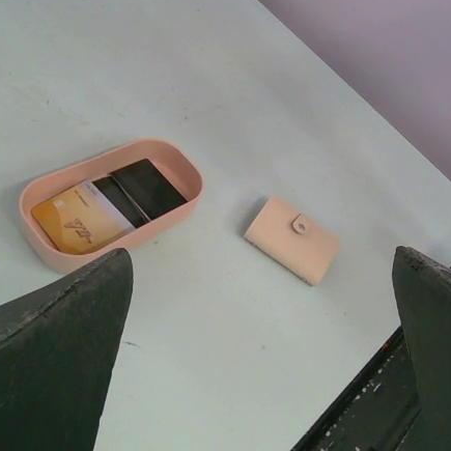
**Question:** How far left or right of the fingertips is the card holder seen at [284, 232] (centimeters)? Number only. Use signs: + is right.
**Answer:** 2.4

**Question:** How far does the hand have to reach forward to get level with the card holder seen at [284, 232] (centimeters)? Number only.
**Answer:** 23.5

